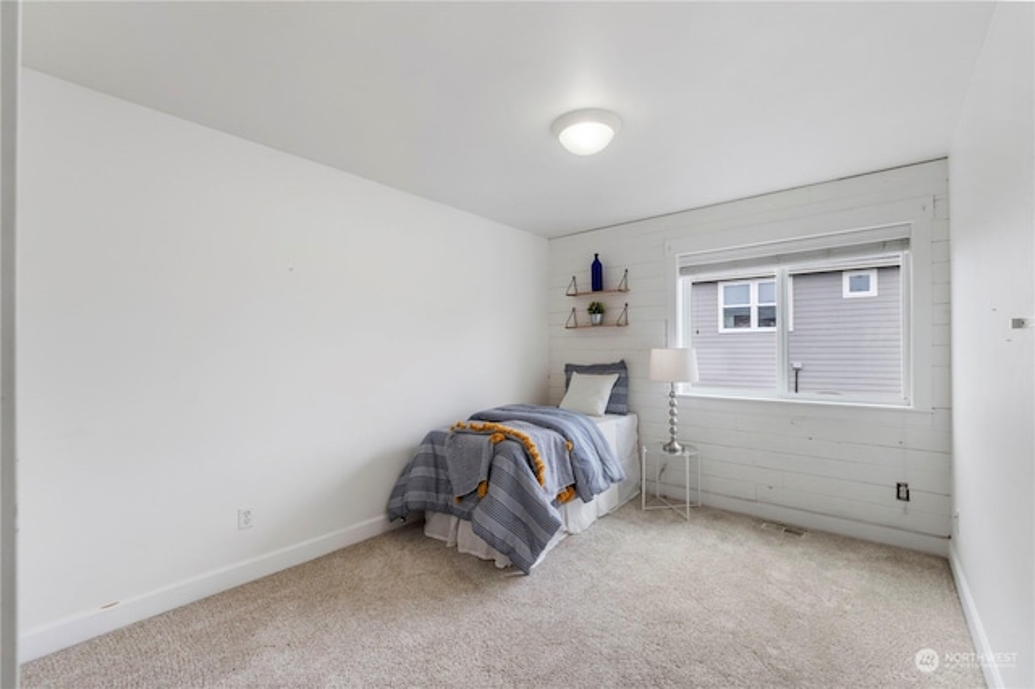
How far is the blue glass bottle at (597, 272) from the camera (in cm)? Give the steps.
Endpoints: (596, 252), (597, 291)
Real span ≈ 35.8 cm
Span in pixels = sqrt((597 - 596)^2 + (291 - 252)^2) = 39 px
Focal length ≈ 470 px
Distance = focal length * real span / span in pixels = 470 * 35.8 / 39 = 431.4 cm
